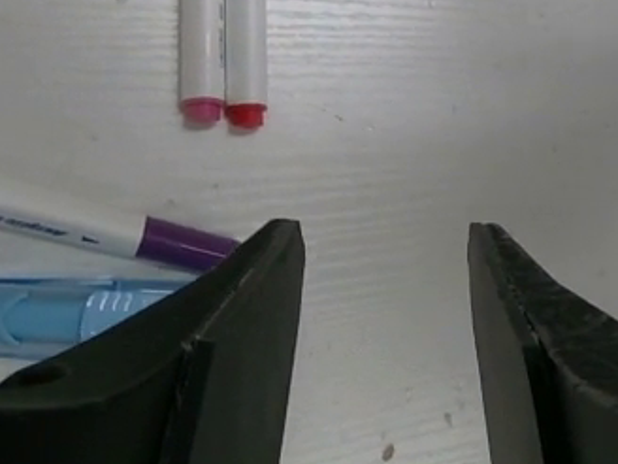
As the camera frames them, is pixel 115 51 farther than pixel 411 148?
No

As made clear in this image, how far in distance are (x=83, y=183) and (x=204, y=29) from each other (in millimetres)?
59

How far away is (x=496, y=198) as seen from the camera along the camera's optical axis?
0.267 m

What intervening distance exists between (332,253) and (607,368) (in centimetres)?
18.0

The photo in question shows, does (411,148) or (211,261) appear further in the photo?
(411,148)

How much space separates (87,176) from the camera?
0.230 meters

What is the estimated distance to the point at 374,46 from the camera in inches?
9.95

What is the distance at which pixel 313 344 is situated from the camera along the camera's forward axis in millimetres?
251

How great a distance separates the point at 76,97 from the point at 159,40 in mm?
30

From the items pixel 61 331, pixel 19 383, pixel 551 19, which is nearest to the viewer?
pixel 19 383

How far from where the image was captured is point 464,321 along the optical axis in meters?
0.265

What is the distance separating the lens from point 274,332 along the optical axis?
0.120 m

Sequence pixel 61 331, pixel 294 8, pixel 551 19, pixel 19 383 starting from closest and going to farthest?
pixel 19 383 < pixel 61 331 < pixel 294 8 < pixel 551 19

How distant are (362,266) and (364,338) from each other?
24 mm

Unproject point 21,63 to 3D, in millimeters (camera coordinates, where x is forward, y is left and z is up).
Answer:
(224, 83, 50)

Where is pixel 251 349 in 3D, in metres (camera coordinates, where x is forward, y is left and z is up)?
(0.105, 0.008, -0.016)

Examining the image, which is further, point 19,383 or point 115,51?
point 115,51

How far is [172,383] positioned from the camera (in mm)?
77

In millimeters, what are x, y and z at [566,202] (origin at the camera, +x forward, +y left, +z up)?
(275, -99, 11)

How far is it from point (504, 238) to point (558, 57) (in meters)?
0.172

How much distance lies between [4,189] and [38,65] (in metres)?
0.038

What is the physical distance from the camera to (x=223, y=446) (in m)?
0.092

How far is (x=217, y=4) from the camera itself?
23.4 cm
